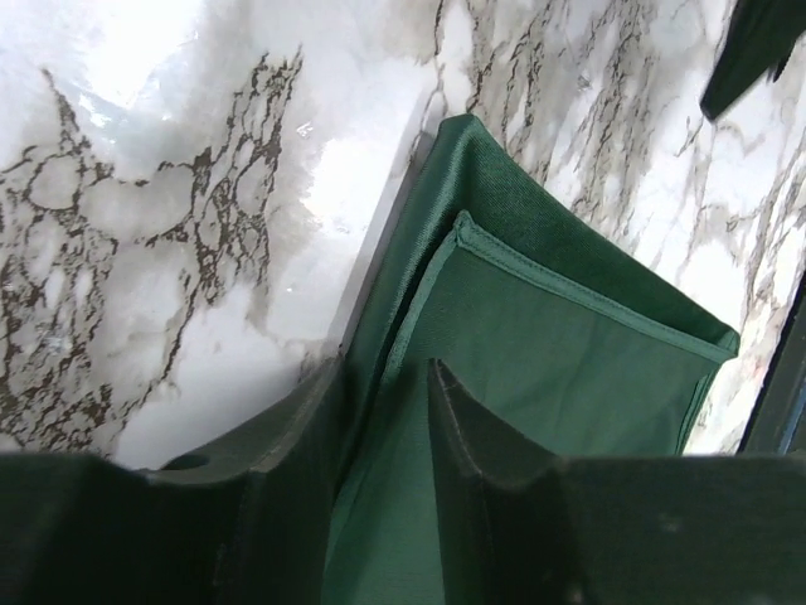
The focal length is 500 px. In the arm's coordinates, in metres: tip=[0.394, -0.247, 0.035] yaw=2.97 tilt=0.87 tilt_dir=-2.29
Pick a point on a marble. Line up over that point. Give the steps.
Marble: pixel (205, 156)
Going straight down, the gripper lands at: (379, 367)
Error right in the image ≈ -0.045 m
Error up in the image ≈ 0.061 m
Image right, in the arm's axes = (cos(yaw), sin(yaw)) = (cos(2.97), sin(2.97)) = (-0.985, 0.171)
Image up, in the arm's axes = (-sin(yaw), cos(yaw)) = (-0.171, -0.985)
Move = error right · image right + error up · image up = -0.045 · (-0.985, 0.171) + 0.061 · (-0.171, -0.985) = (0.034, -0.068) m
Target = tip + move = (0.394, -0.247) + (0.034, -0.068) = (0.428, -0.315) m
Distance to move = √(0.034² + (-0.068)²) = 0.076 m
Lined up before moving (within 0.02 m)? 0.076 ≥ 0.02, so no
